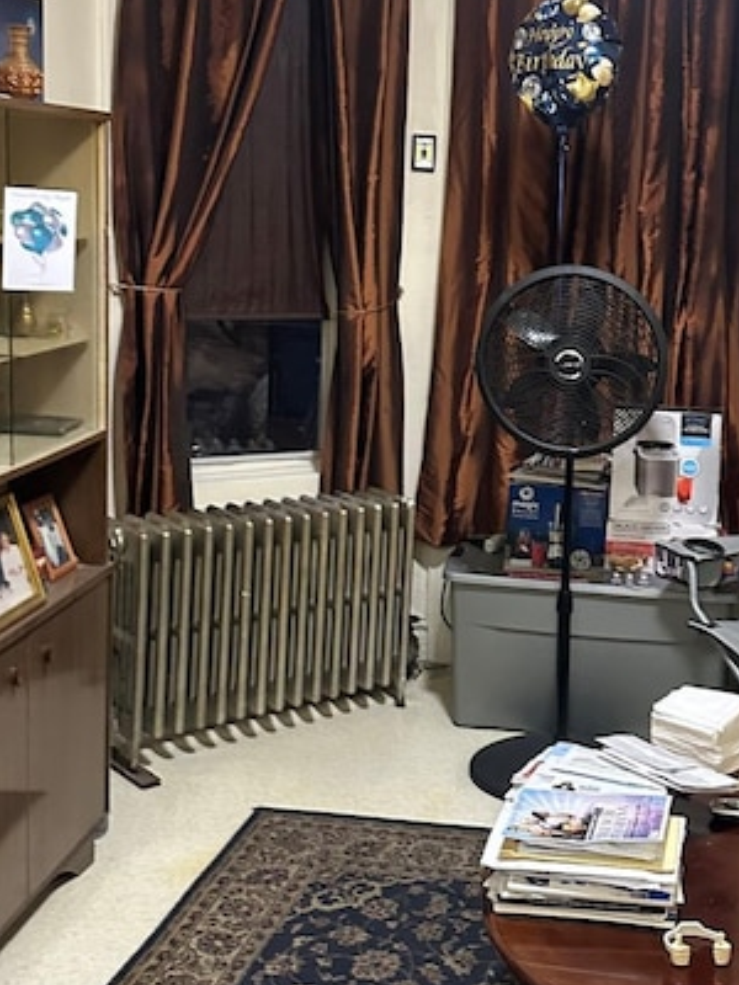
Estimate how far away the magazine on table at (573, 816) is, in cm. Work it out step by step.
Endpoints: (501, 815), (668, 824)
Physical size ≈ 28.1 cm
Size in the image = sqrt((668 - 501)^2 + (824 - 815)^2) = 167 px
Focal length ≈ 1340 px
Distance from the camera = focal length * physical size / size in the image = 1340 * 28.1 / 167 = 225.5 cm
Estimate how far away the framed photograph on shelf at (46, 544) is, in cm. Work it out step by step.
Endpoints: (34, 499), (63, 577)
Physical size ≈ 18.6 cm
Size in the image = sqrt((63 - 34)^2 + (577 - 499)^2) = 83 px
Distance from the camera = focal length * physical size / size in the image = 1340 * 18.6 / 83 = 300.3 cm
